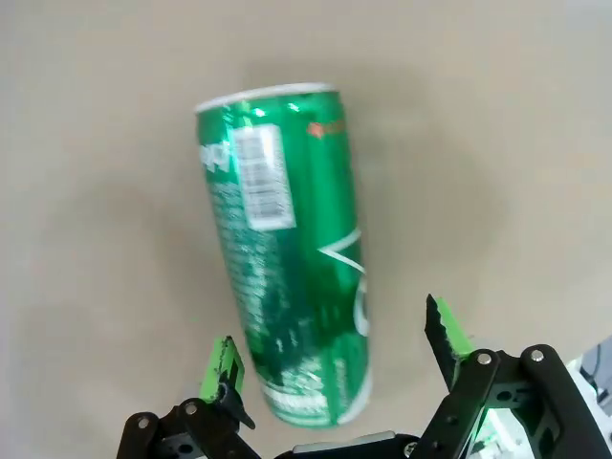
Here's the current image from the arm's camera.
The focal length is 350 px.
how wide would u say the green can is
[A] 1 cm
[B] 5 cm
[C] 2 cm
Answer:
B
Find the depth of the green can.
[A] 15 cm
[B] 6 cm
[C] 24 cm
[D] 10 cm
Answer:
D
